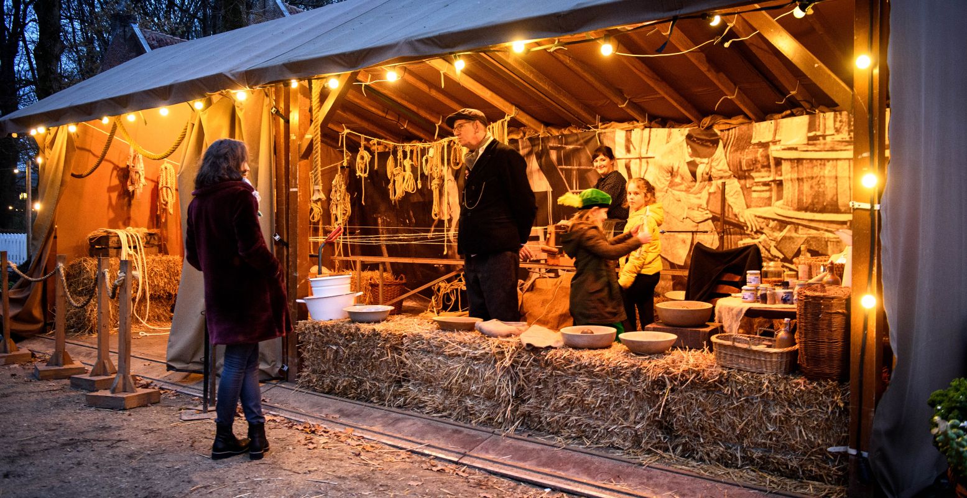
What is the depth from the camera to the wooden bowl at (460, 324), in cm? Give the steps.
Edges: (433, 320), (482, 320)
Physical size across the view ~ 32.9 cm
Size in pixels = 482 - 433 = 49 px
Focal length ~ 650 px
Depth = focal length * physical size / size in pixels = 650 * 32.9 / 49 = 436.4 cm
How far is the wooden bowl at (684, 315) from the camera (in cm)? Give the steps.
Edges: (655, 310), (713, 310)
Physical size across the view ~ 35.4 cm
Size in pixels = 713 - 655 = 58 px
Depth = focal length * physical size / size in pixels = 650 * 35.4 / 58 = 396.7 cm
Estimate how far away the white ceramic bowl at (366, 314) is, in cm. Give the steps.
Edges: (344, 309), (393, 309)
Physical size across the view ~ 36.0 cm
Size in pixels = 393 - 344 = 49 px
Depth = focal length * physical size / size in pixels = 650 * 36.0 / 49 = 477.6 cm
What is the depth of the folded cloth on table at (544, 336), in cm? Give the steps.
Edges: (519, 335), (563, 342)
Physical size across the view ~ 26.7 cm
Size in pixels = sqrt((563 - 519)**2 + (342 - 335)**2) = 45 px
Depth = focal length * physical size / size in pixels = 650 * 26.7 / 45 = 385.7 cm
